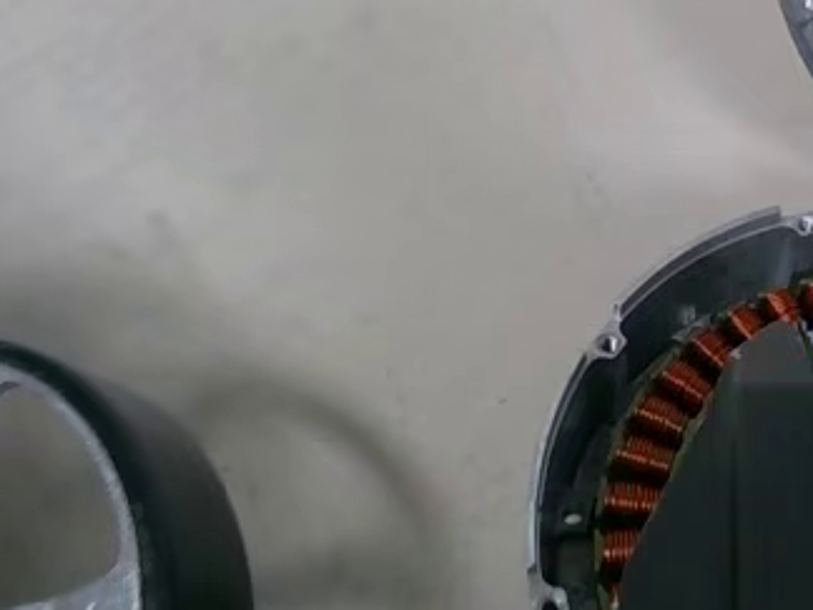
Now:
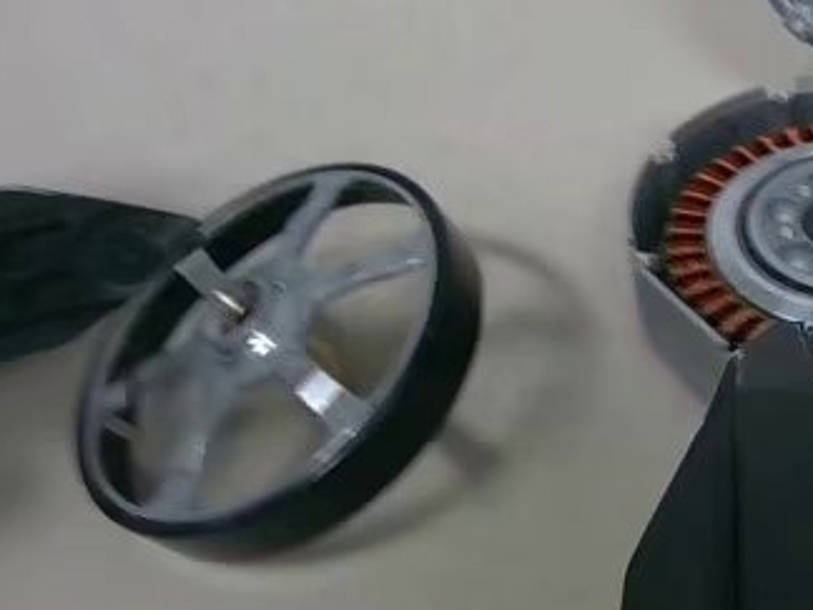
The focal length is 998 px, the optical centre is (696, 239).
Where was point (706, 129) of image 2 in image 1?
[678, 279]
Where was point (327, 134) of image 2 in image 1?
[57, 135]
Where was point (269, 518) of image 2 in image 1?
out of view
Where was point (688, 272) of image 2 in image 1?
hidden
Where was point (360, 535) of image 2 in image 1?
out of view
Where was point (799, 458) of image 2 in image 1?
on the gripper
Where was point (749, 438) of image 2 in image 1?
on the gripper
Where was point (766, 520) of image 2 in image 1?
on the gripper
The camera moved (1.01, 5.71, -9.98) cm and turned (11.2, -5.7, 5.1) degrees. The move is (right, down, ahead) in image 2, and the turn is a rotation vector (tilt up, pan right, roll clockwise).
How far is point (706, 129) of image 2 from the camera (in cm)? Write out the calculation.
Same point in image 1: (678, 279)
Lens distortion: small
Corrected for the turn = (678, 279) rotated by (-11.2, 5.7, -5.1) degrees = (791, 476)
Parallax in y = 476 - 129 = 347 px
Pixels from centre = 476 - 239 = 237 px
Depth = (focal length * move down - pixels from centre * move ahead) / parallax = (998 * 5.71 - 237 * (-9.98)) / 347 = (5698.58 - (-2365.26)) / 347 = 8063.84 / 347 = 23.2 cm
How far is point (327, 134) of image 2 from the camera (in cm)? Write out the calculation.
Same point in image 1: (57, 135)
Lens distortion: too large to triangulate
Depth by eye ≈ 28.8 cm
